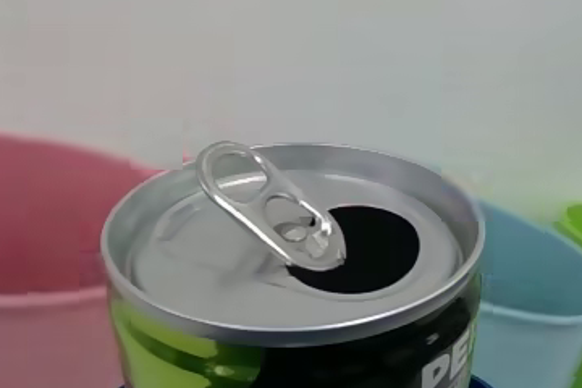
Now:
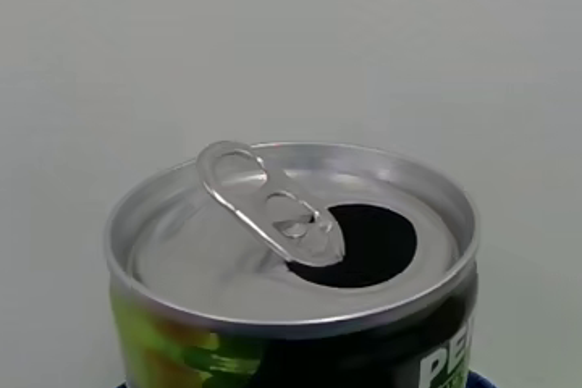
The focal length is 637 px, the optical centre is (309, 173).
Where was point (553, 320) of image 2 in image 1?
[564, 126]
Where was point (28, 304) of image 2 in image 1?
[353, 53]
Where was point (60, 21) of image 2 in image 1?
out of view
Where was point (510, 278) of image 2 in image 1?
[547, 95]
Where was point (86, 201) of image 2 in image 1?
[388, 10]
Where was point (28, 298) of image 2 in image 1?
[354, 50]
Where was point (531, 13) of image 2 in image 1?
out of view
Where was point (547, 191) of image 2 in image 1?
[569, 52]
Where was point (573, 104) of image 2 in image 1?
out of view
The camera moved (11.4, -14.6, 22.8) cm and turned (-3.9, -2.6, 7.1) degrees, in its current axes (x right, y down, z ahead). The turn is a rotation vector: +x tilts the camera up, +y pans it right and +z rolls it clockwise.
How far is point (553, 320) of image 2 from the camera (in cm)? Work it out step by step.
In image 1: (564, 126)
Lens distortion: small
Corrected for the turn = (564, 126) rotated by (3.9, 2.6, -7.1) degrees = (590, 47)
Disparity in y = 47 - 320 = -273 px
Pixels from centre = 47 - 173 = -126 px
Depth = (focal length · move down - pixels from centre · move ahead) / disparity = (637 · (-14.6) - (-126) · 22.8) / (-273) = (-9300.2 - (-2872.8)) / (-273) = -6427.4 / (-273) = 23.5 cm
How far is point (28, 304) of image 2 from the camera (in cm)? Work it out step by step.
In image 1: (353, 53)
Lens distortion: small
Corrected for the turn = (353, 53) rotated by (3.9, 2.6, -7.1) degrees = (365, 1)
Disparity in x = 365 - 28 = 337 px
Pixels from centre = 365 - 309 = 56 px
Depth = (focal length · move right - pixels from centre · move ahead) / disparity = (637 · 11.4 - 56 · 22.8) / 337 = (7261.8 - 1276.8) / 337 = 5985 / 337 = 17.8 cm
